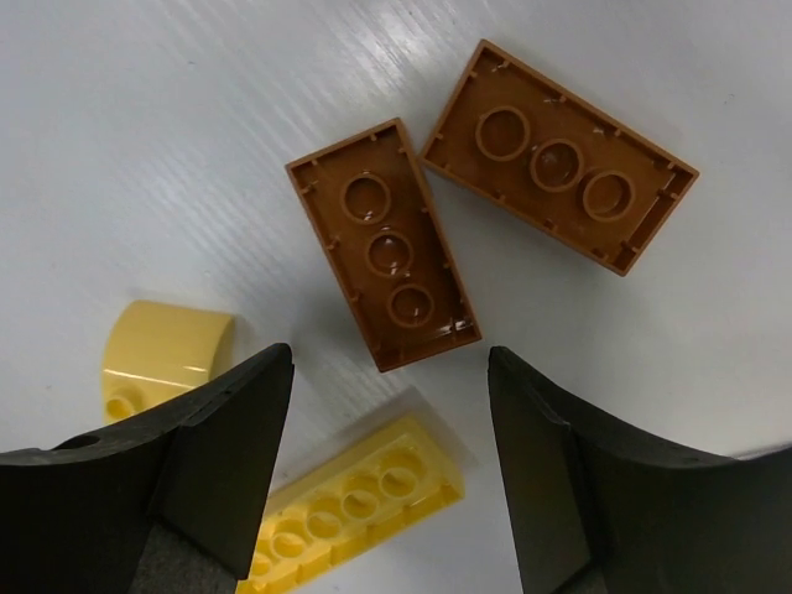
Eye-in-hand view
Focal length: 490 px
**Considering the brown lego at 517,139 and the long yellow lego at 391,479, which is farther from the gripper's fingertip position?**
the brown lego

**To get to the small yellow lego at 166,349, does the brown lego at 517,139 need to travel up or down in the frame?**
down

**In the camera view, which way is the long yellow lego at 391,479 from the small yellow lego at 166,349: left or right?**
right

